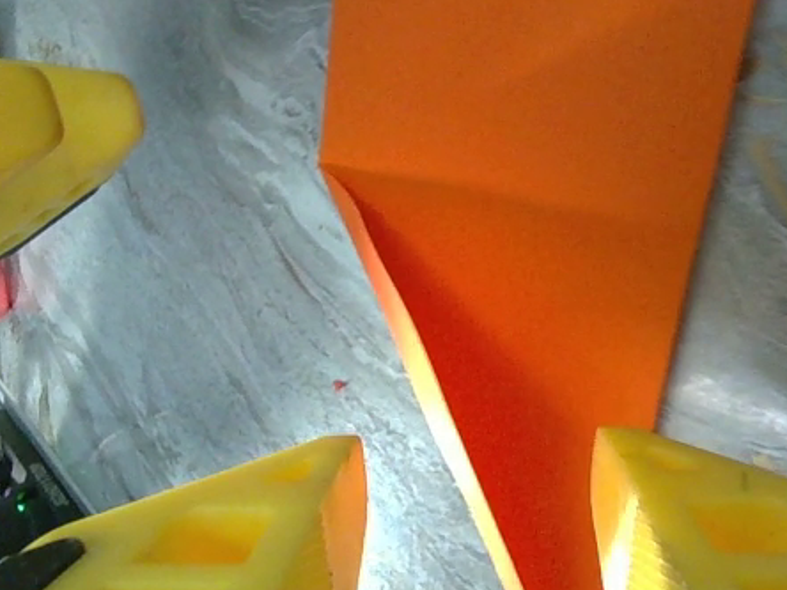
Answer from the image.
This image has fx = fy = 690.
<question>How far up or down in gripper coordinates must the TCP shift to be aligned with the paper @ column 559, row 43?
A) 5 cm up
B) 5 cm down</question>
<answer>A)</answer>
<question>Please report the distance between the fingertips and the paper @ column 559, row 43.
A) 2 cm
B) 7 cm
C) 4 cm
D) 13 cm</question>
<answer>B)</answer>
